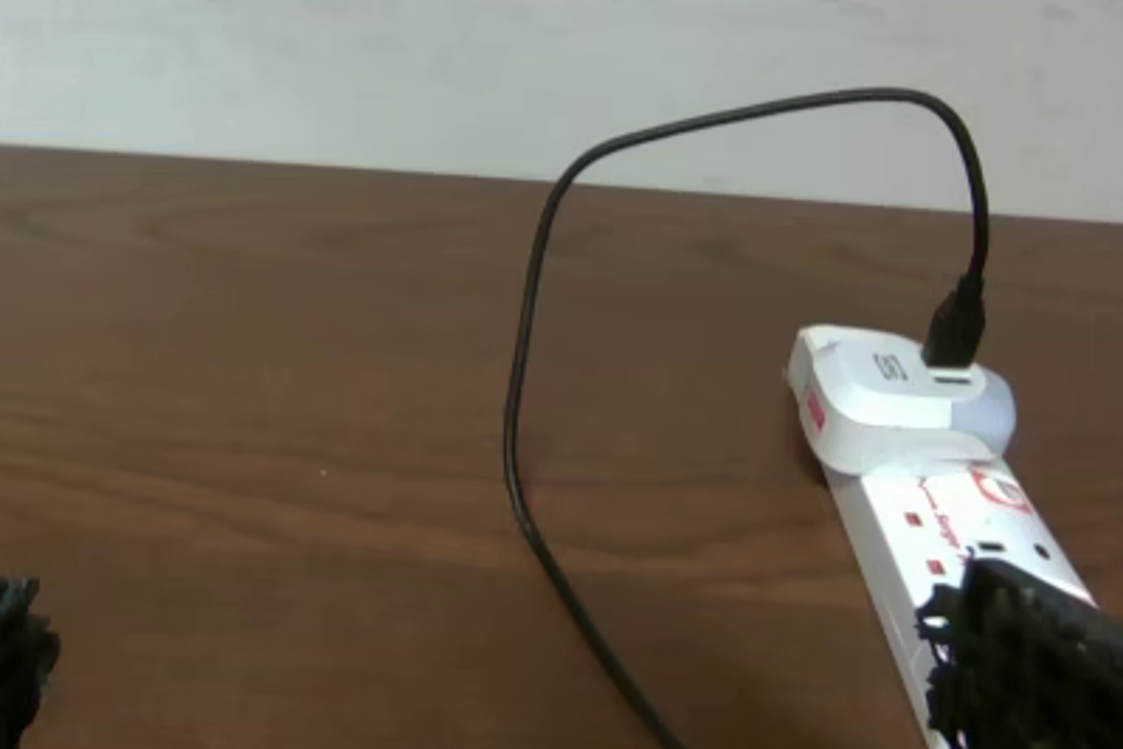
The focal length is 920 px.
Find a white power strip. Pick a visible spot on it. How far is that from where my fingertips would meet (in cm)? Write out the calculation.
Where the fingertips would meet: at (468, 660), depth ~ 9.5 cm
White power strip: at (907, 423), depth ~ 31.9 cm
Ahead = object depth - fingertip depth = 31.9 - 9.5 = 22.4 cm
Right of the fingertips ~ 15.4 cm
Down from the fingertips ~ 0.0 cm
Distance = sqrt(ahead**2 + right**2 + down**2) = sqrt(22.4**2 + 15.4**2 + 0.0**2) = 27.2 cm
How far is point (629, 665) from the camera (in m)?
0.28
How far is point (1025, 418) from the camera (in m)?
0.40
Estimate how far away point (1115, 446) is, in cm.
38.3
